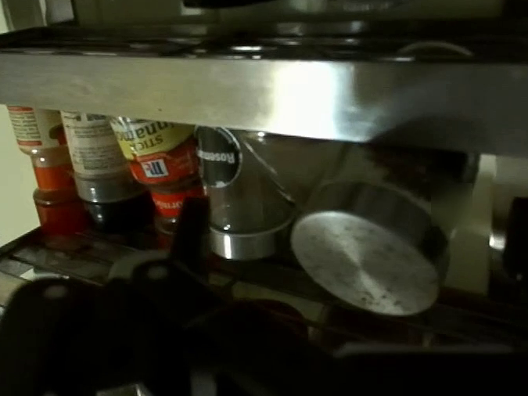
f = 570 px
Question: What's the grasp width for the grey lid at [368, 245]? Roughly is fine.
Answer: 5cm

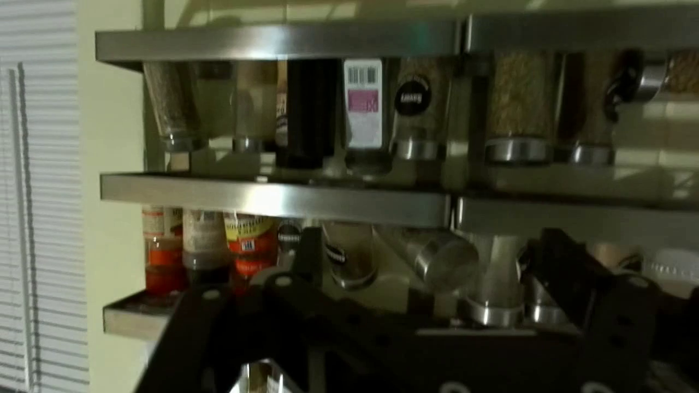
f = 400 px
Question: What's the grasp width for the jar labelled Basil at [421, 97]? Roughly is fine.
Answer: 4cm

